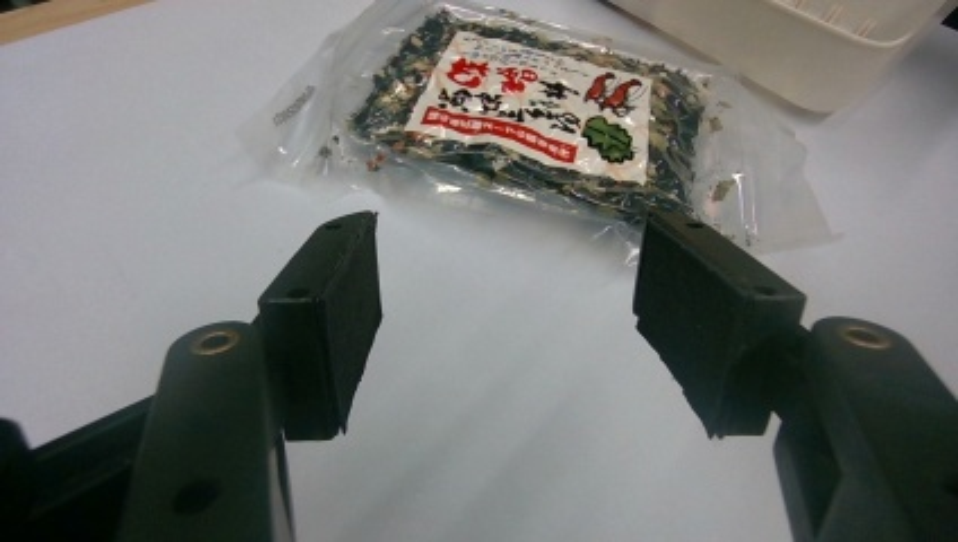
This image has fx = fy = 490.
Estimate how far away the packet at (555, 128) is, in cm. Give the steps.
True size ≈ 28.5 cm
Opposite edges: (304, 70), (806, 186)
Apparent size = √((806 − 304)² + (186 − 70)²) = 515 px
Distance from the camera = focal length × true size / apparent size = 490 × 28.5 / 515 = 27.1 cm
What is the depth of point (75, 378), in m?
0.167
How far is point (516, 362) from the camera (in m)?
0.189
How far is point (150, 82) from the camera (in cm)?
26.1
